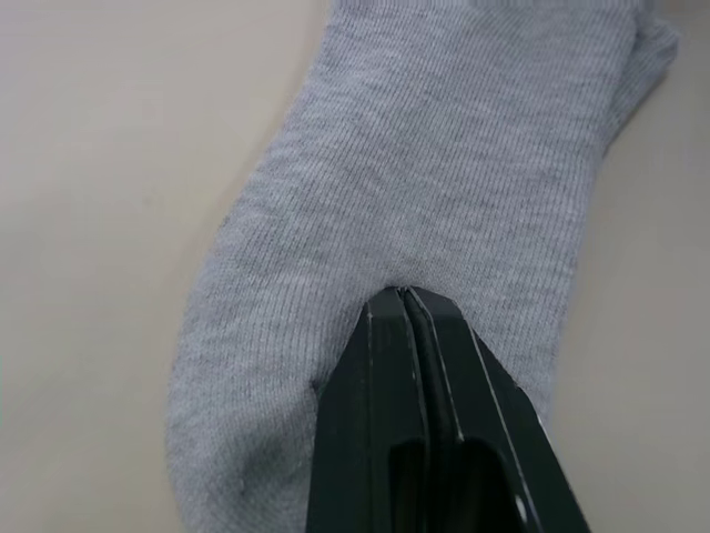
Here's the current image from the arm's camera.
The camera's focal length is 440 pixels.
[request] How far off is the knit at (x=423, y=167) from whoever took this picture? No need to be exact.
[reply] 10 cm
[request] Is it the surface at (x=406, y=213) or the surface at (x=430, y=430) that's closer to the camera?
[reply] the surface at (x=430, y=430)
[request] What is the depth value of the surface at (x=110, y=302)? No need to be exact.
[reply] 10 cm
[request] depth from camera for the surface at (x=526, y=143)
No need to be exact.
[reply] 10 cm
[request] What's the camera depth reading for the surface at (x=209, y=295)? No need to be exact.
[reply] 9 cm
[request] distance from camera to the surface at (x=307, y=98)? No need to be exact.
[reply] 10 cm
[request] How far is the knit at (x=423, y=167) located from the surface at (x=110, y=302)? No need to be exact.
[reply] 8 cm
